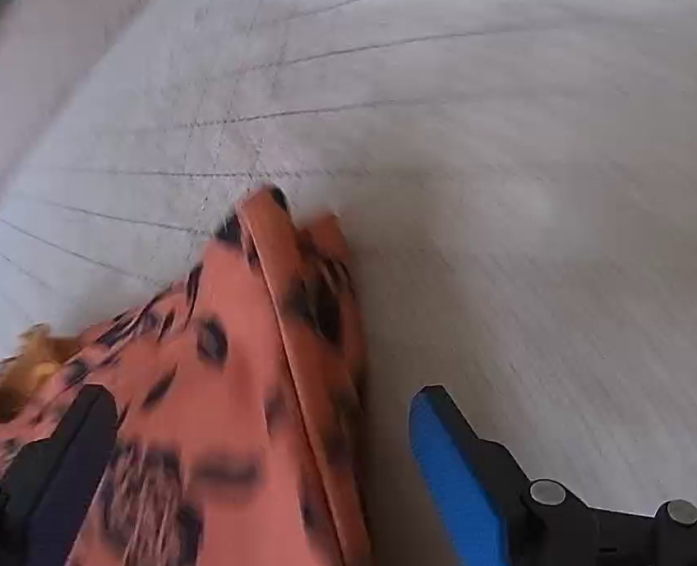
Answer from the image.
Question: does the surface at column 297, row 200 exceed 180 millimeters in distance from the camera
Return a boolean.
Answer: true

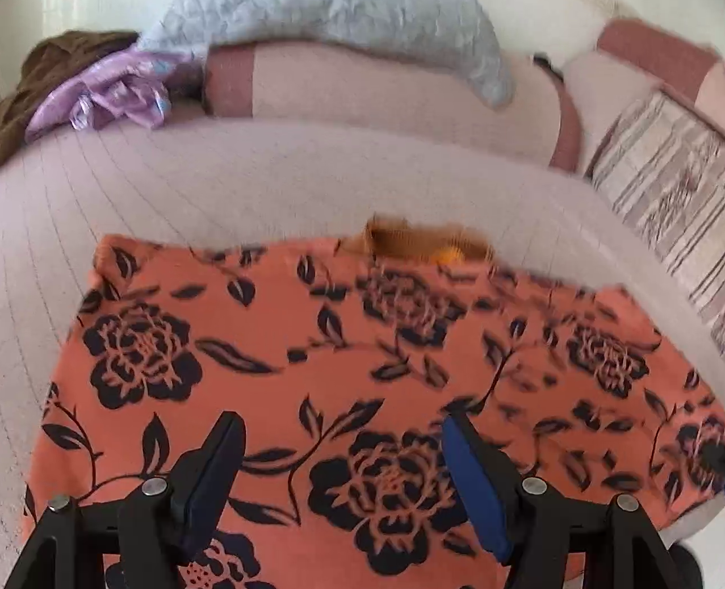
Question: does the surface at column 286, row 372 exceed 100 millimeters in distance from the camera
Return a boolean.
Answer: true

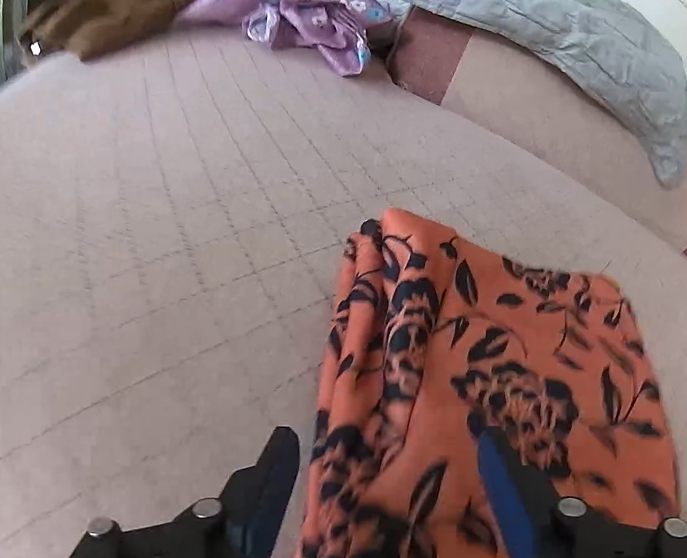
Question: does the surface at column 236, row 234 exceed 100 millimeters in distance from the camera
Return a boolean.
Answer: true

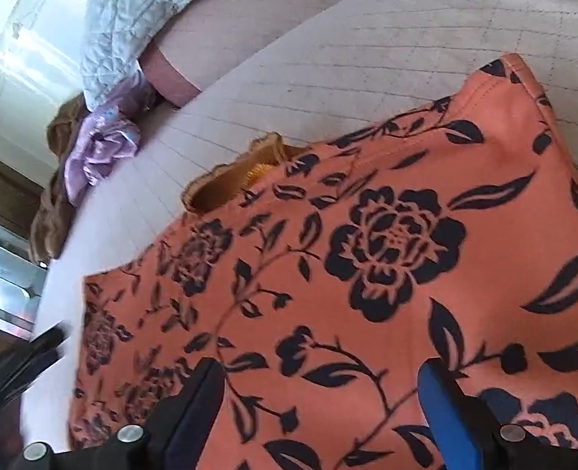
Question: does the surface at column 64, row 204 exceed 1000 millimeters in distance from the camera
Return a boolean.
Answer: false

